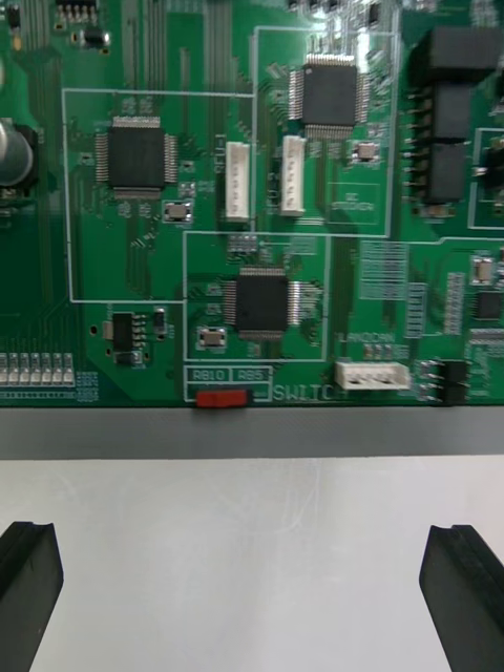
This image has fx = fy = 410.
Relative to the camera, the point at (103,50) sits at a depth of 6.9 centimeters.
Comparing the point at (365,595) and the point at (348,332), the more distant object is the point at (365,595).
The scene depth at the point at (106,6) is 6.8 centimeters.
